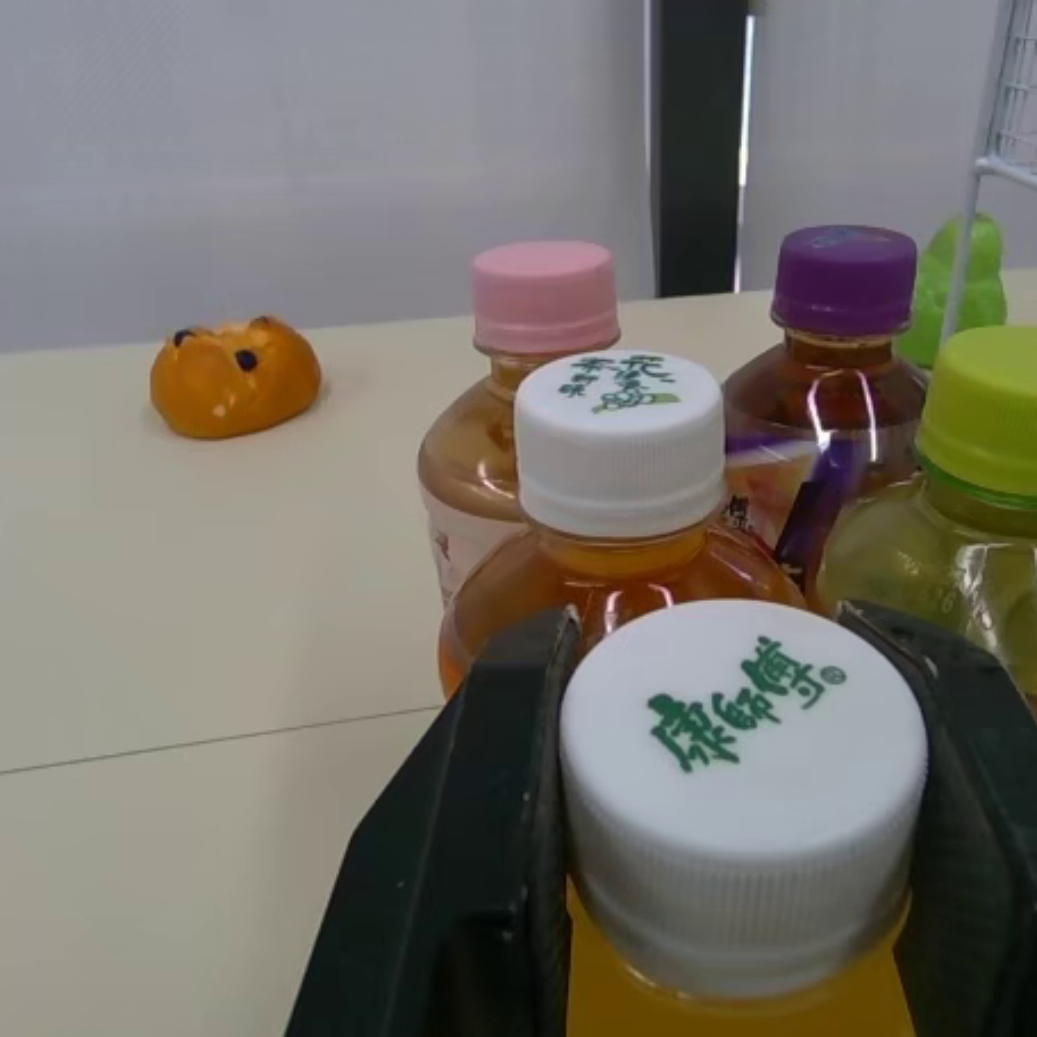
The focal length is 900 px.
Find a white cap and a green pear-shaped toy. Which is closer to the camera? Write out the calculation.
White cap: pixel (744, 835), depth ≈ 6.6 cm
Green pear-shaped toy: pixel (985, 308), depth ≈ 49.6 cm
Comparison: 6.6 < 49.6
Answer: white cap
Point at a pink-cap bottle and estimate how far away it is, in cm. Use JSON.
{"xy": [542, 294], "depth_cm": 17.3}
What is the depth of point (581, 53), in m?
0.691
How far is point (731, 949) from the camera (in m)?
0.070
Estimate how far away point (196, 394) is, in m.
0.447
